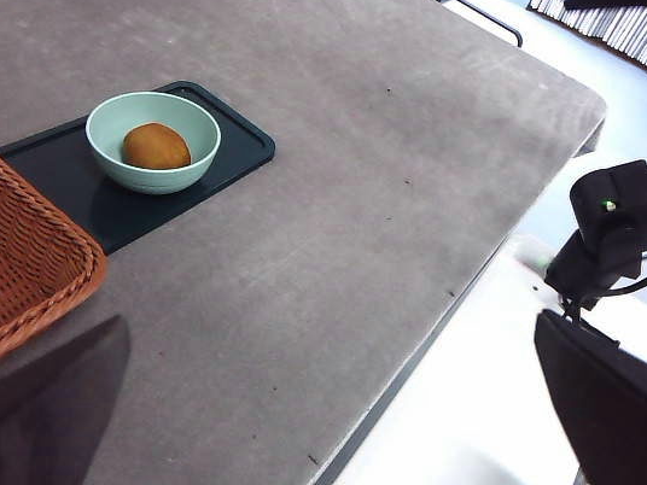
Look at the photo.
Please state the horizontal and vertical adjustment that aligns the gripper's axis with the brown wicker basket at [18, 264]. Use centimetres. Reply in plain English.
The alignment correction needed for the brown wicker basket at [18, 264] in gripper coordinates is 25.2 cm to the left and 13.3 cm down.
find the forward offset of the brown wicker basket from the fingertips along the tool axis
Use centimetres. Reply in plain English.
Ignoring sideways offset, the brown wicker basket is ahead of the fingertips along the gripper's pointing direction by 28.6 cm.
